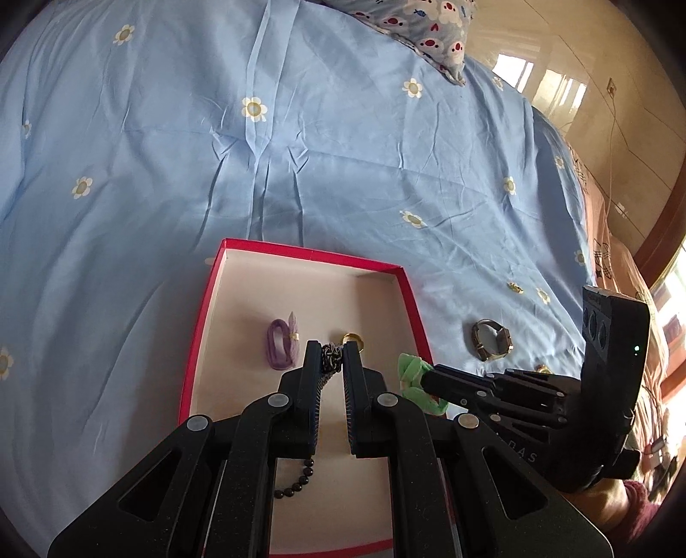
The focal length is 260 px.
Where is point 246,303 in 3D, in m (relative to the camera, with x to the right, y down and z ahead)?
(-0.083, 0.020, 0.251)

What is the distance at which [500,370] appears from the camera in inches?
10.93

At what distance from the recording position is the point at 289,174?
409 millimetres

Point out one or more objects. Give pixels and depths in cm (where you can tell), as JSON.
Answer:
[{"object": "red-rimmed box", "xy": [409, 295], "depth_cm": 29.2}, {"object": "green hair tie", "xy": [411, 379]}, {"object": "purple bow", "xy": [282, 345], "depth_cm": 22.5}, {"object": "gold watch", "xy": [492, 338], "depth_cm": 31.2}, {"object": "small gold ring", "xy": [514, 287]}, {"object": "silver chain", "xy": [331, 360]}]

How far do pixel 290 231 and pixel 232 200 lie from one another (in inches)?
4.31

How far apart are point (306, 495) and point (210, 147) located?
18.03 inches

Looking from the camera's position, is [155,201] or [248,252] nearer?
[248,252]

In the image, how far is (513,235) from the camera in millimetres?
524

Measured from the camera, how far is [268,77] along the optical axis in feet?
1.100

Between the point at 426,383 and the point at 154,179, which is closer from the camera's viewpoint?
the point at 426,383

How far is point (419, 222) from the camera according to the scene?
0.434 metres

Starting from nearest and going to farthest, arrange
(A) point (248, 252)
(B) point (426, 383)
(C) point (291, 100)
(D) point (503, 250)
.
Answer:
(B) point (426, 383) < (A) point (248, 252) < (C) point (291, 100) < (D) point (503, 250)

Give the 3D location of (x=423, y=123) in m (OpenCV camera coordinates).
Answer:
(0.191, -0.326, 0.451)

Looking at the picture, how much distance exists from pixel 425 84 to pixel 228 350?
59.3 cm

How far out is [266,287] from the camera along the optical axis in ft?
0.886

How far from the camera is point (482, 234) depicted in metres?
0.483

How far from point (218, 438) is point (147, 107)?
0.483 meters

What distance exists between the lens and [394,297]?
0.310 metres
